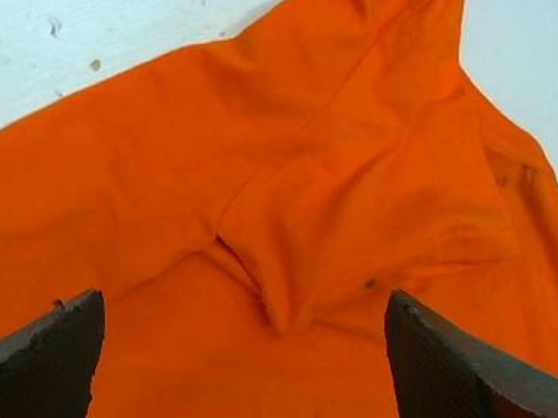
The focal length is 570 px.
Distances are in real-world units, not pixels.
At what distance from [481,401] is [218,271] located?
8.53 inches

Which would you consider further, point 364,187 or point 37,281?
point 364,187

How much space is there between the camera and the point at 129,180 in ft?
0.928

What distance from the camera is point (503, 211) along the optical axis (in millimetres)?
329

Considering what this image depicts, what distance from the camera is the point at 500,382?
3.48 inches

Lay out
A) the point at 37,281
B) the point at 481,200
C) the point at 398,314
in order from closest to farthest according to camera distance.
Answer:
the point at 398,314 → the point at 37,281 → the point at 481,200

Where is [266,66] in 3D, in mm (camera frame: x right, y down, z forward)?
(-6, -73, 298)

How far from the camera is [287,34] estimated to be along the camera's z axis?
0.986 ft

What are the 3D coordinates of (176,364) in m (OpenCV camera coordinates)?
(-0.051, 0.077, 0.279)

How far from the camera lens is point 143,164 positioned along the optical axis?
0.287m

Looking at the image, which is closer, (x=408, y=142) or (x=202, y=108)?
(x=202, y=108)

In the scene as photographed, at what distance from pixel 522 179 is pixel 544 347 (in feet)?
0.332

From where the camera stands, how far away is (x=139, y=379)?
10.72 inches

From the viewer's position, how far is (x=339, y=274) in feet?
0.957

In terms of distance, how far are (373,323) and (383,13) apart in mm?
171

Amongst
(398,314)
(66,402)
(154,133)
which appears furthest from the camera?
(154,133)

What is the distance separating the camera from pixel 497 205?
0.329 metres

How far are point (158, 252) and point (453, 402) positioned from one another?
0.670 ft

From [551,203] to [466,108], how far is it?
78 millimetres

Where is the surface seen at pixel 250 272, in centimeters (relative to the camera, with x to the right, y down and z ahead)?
(-1.5, 3.3, 29.2)

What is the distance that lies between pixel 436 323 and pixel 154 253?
0.600 feet

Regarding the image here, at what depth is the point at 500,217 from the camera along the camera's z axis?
326mm
